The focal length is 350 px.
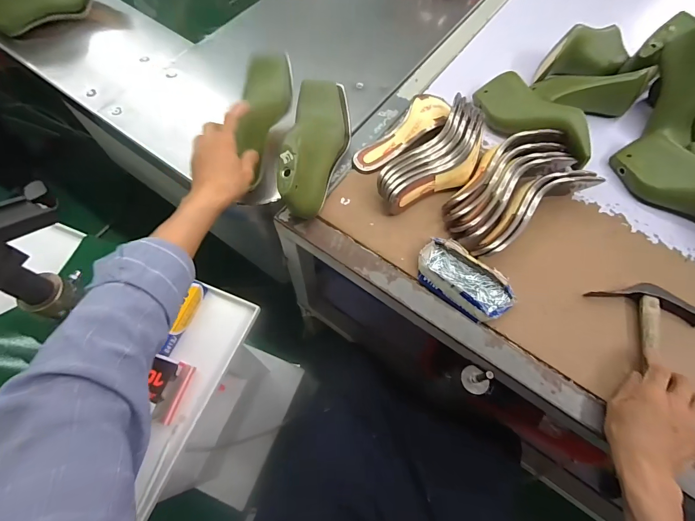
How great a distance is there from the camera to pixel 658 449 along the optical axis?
14.19 inches

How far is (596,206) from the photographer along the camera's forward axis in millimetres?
563

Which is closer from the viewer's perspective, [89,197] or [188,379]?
[188,379]

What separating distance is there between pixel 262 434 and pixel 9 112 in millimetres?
1520

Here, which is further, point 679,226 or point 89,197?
point 89,197

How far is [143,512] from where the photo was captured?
421mm

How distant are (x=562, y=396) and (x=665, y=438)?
3.74 inches

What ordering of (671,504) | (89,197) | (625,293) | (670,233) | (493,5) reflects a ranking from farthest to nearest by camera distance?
(89,197) > (493,5) > (670,233) > (625,293) > (671,504)

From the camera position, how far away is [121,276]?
12.10 inches

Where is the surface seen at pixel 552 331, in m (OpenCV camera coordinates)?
(0.288, 0.100, 0.486)

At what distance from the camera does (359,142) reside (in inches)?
23.57

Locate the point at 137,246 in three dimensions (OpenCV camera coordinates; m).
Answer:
(-0.200, -0.013, 0.329)

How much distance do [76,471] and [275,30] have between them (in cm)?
80.2

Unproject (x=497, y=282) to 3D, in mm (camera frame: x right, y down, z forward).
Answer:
(208, 31, 479)

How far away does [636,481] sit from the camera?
0.354 meters

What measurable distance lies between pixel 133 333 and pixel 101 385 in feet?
0.144

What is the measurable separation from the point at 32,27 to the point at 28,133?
919 mm

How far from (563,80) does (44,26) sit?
3.391ft

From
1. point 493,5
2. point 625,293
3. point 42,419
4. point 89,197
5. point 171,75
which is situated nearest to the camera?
point 42,419

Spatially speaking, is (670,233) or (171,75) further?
(171,75)

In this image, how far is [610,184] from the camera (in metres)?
0.569

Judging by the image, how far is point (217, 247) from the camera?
986 mm

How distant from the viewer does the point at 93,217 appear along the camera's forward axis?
4.490 feet
